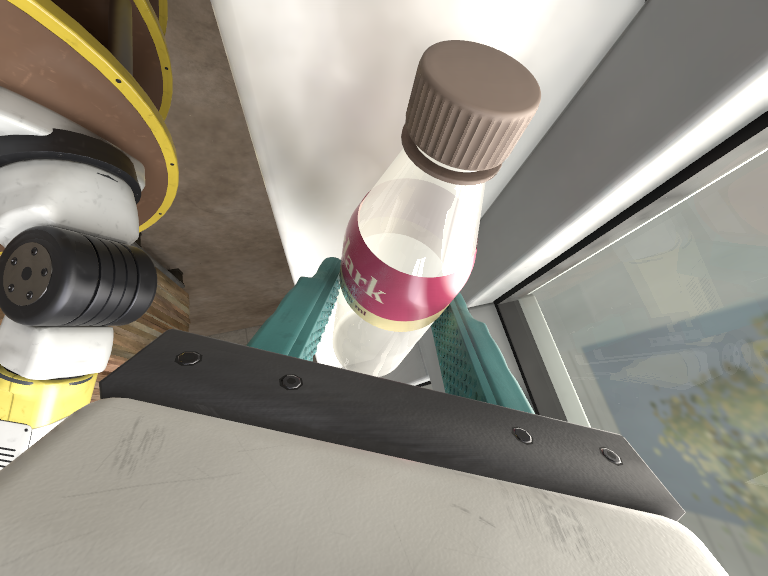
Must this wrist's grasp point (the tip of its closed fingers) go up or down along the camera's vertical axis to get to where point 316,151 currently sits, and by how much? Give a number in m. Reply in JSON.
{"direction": "up", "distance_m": 0.063}

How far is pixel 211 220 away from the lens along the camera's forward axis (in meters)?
2.107

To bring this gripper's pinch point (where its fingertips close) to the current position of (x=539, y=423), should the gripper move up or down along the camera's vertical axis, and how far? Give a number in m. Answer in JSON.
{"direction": "down", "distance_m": 0.029}

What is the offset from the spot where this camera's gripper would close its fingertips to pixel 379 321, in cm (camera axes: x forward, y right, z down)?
(-4.2, -0.5, 1.2)

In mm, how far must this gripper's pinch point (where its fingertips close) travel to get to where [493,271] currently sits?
97

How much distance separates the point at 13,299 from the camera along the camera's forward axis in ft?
1.228

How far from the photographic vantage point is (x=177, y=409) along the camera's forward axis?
0.055 m

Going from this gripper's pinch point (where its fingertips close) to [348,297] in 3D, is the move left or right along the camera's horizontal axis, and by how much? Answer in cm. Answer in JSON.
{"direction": "left", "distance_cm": 1.9}

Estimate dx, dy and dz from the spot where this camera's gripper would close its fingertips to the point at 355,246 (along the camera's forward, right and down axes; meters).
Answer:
(-0.063, -0.014, -0.018)

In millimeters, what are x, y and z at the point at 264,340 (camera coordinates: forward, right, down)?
(94, -35, 15)

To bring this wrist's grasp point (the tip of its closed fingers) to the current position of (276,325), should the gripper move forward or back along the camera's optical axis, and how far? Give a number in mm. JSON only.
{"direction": "back", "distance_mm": 83}

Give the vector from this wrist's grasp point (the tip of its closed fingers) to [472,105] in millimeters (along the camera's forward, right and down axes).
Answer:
(-115, 16, -42)

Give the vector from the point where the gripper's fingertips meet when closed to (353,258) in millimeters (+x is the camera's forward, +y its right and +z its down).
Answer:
(-61, -15, -14)

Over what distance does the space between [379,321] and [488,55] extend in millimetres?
100

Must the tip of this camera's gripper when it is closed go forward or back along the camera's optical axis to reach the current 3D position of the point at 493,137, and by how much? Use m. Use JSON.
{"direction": "back", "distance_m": 0.110}

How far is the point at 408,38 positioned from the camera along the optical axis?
0.109 meters

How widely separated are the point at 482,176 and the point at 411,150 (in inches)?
0.82

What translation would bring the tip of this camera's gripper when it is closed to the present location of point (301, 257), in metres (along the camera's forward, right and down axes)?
(0.049, -0.062, -0.024)

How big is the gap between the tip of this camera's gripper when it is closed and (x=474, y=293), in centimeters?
11.5

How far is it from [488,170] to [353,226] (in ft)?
0.176
